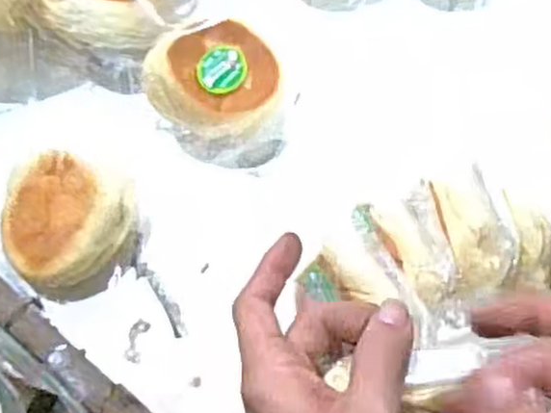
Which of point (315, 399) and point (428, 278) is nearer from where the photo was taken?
point (315, 399)

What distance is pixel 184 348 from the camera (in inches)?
19.24

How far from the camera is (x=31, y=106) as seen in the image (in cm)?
57.4

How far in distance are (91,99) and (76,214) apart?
12.2 centimetres

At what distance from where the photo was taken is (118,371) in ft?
1.589

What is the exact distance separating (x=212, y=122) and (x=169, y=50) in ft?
0.183

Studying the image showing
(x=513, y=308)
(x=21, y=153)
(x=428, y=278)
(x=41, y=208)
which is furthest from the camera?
(x=21, y=153)

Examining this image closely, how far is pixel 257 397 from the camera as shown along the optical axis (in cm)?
29.8

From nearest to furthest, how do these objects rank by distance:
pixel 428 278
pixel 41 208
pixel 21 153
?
pixel 428 278 < pixel 41 208 < pixel 21 153

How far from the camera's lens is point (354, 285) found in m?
0.419

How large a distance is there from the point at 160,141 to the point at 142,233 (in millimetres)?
74

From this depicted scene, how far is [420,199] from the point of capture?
1.390ft

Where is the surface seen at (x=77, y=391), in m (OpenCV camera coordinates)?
(-0.124, 0.116, 0.479)

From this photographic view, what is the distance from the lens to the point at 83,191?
19.32 inches

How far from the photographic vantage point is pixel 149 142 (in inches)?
21.70

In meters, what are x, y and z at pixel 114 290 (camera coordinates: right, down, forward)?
(-0.107, 0.056, 0.504)

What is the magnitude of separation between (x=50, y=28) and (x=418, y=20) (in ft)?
0.923

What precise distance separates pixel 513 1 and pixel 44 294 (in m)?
0.416

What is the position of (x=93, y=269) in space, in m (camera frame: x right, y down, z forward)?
(-0.118, 0.041, 0.496)

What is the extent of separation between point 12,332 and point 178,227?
12.6 centimetres

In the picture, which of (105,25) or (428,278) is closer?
(428,278)

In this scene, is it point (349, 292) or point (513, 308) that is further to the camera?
point (349, 292)

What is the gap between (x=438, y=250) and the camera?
16.44 inches
